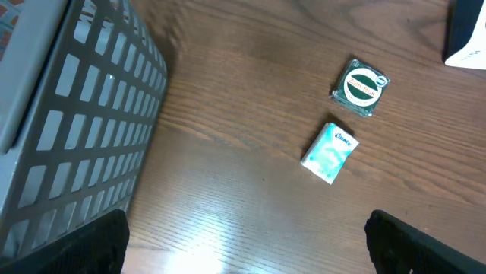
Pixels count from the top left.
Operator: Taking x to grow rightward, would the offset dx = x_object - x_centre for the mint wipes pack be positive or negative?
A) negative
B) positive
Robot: B
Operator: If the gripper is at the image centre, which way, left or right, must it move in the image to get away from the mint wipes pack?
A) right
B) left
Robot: B
